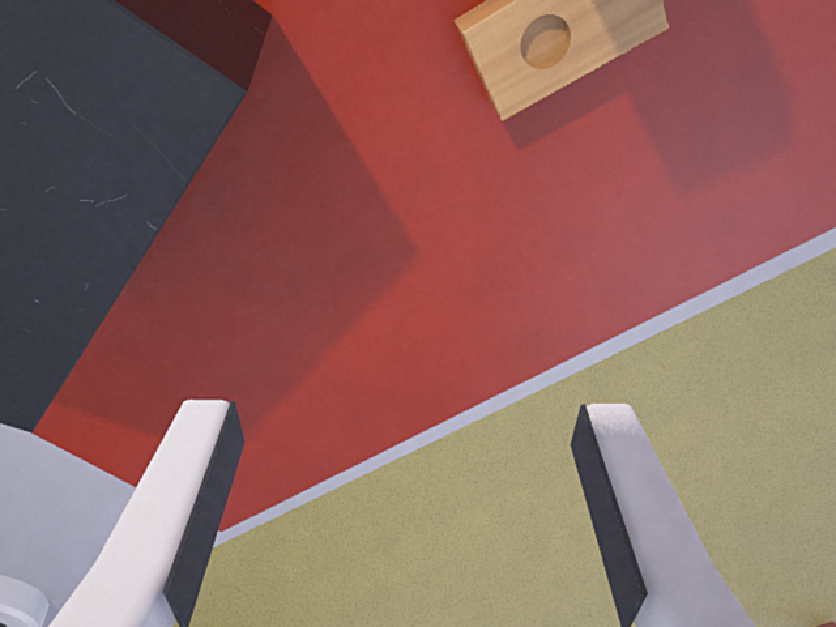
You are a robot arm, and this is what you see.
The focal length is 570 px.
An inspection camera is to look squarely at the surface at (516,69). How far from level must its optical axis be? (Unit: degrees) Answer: 90
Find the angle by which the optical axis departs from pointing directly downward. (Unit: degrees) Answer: 40
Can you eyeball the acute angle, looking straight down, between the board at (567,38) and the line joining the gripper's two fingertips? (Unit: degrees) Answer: 29
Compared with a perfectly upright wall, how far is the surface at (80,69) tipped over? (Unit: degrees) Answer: 90
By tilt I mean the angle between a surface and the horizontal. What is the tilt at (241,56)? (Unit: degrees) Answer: 90
